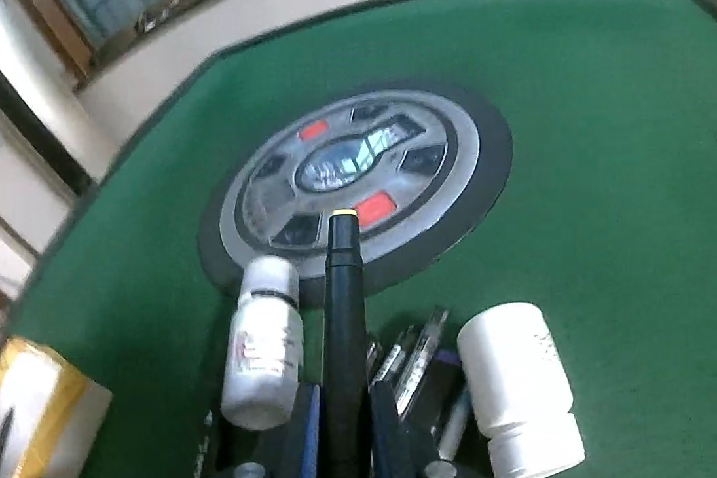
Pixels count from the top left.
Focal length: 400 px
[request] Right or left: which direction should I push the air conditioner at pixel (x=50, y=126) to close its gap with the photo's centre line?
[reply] right
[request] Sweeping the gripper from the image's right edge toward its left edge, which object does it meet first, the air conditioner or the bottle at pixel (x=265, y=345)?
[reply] the bottle
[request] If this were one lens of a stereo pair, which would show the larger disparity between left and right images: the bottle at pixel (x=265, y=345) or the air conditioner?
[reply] the bottle
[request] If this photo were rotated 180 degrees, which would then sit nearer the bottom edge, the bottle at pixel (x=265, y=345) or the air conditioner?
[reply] the air conditioner
